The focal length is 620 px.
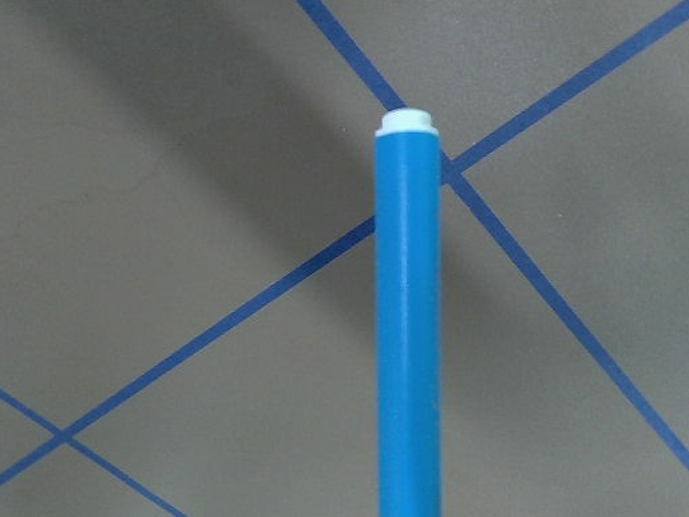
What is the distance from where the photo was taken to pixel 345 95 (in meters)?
0.34

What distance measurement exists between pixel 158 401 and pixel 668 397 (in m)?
0.39

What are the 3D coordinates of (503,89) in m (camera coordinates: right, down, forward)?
(0.087, -0.093, 0.335)

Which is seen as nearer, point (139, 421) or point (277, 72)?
point (277, 72)

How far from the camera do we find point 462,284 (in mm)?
411

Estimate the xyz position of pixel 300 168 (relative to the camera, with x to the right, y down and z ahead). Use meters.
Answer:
(-0.026, -0.054, 0.371)

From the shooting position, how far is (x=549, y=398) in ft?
1.52

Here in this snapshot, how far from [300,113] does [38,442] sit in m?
0.39

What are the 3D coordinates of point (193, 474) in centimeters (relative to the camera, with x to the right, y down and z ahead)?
(-13.3, 19.1, 54.8)

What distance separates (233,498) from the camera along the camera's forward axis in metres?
0.56

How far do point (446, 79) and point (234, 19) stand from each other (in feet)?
0.38

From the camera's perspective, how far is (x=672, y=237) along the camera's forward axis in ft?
1.24

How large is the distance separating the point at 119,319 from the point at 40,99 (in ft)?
0.54

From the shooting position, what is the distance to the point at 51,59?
34.6cm

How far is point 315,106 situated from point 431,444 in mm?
252

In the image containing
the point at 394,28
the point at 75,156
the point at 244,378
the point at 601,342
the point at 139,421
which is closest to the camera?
the point at 394,28

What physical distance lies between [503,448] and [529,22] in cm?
33.2

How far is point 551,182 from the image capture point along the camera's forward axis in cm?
36.5

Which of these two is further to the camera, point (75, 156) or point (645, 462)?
point (645, 462)

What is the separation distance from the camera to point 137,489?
566 millimetres

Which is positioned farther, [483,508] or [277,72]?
[483,508]

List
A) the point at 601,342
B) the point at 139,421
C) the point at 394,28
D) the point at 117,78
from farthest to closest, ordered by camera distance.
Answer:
the point at 139,421
the point at 601,342
the point at 117,78
the point at 394,28

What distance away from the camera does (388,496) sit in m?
0.14
